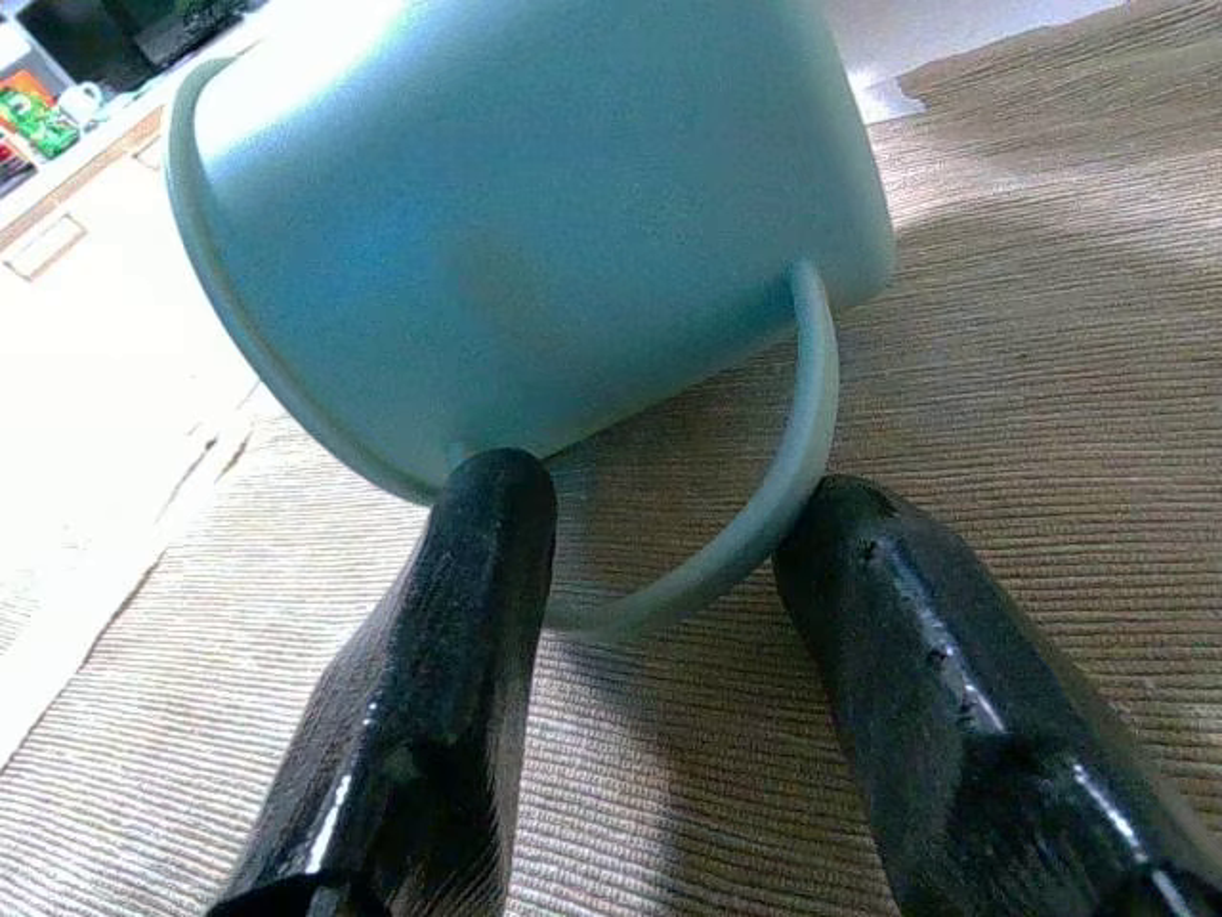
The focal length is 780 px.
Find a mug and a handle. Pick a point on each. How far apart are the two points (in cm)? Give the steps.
Mug: at (482, 224), depth ≈ 9.4 cm
Handle: at (753, 533), depth ≈ 9.0 cm
Gap across the image ≈ 4.9 cm
Depth gap = 9.4 − 9.0 = 0.4 cm
Distance = √(gap across the image² + depth gap²) = √(4.9² + 0.4²) = 4.9 cm
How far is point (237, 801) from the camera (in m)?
0.121
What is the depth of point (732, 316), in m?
0.103
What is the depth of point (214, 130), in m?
0.100
